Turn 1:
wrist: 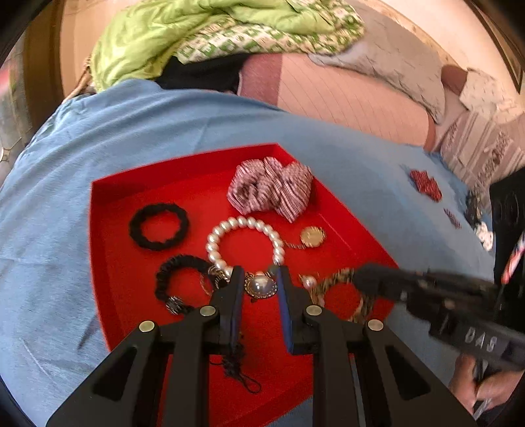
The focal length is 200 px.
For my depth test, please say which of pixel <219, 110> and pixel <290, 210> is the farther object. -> pixel <219, 110>
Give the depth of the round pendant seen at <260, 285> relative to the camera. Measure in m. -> 0.119 m
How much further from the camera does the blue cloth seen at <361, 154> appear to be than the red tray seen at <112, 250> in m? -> 0.247 m
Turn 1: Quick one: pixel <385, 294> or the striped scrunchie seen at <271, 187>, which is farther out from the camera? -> the striped scrunchie seen at <271, 187>
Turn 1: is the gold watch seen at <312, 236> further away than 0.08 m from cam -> yep
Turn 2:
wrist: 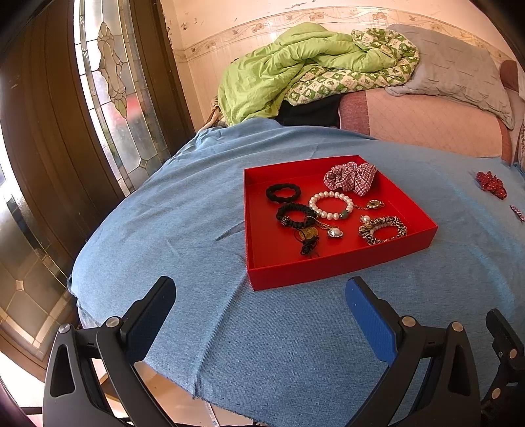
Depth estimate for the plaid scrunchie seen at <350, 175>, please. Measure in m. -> 0.314 m
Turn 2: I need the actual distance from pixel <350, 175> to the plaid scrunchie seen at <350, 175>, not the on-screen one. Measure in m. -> 0.002 m
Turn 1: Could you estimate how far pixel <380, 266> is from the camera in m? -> 0.118 m
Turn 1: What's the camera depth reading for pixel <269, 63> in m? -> 0.432 m
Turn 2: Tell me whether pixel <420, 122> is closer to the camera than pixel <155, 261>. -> nope
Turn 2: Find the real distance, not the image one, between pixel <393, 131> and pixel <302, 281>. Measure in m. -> 0.640 m
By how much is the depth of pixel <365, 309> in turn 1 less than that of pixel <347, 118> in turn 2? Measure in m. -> 0.455 m
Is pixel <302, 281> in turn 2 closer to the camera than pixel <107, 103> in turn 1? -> yep
